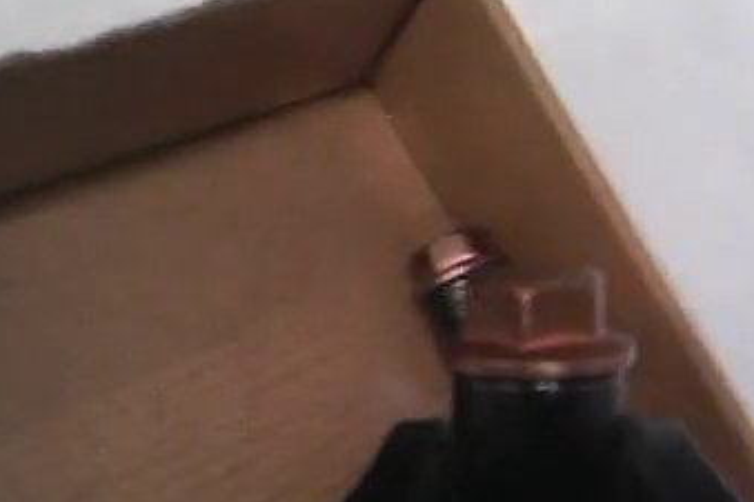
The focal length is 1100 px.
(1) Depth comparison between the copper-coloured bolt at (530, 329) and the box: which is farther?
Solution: box
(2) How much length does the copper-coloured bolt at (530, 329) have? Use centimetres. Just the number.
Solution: 1.4
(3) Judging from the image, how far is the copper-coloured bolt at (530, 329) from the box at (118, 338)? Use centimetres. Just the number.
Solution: 9.7
